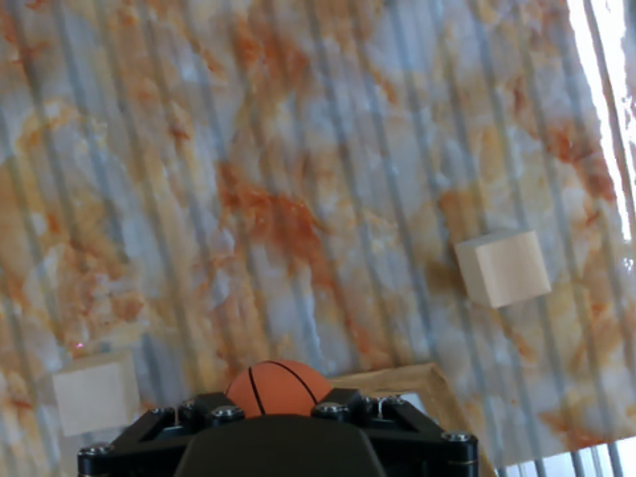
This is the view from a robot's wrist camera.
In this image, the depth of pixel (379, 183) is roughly 61.1 cm.
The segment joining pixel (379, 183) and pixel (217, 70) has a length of 19.6 cm.
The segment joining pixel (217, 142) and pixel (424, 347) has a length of 29.7 cm.
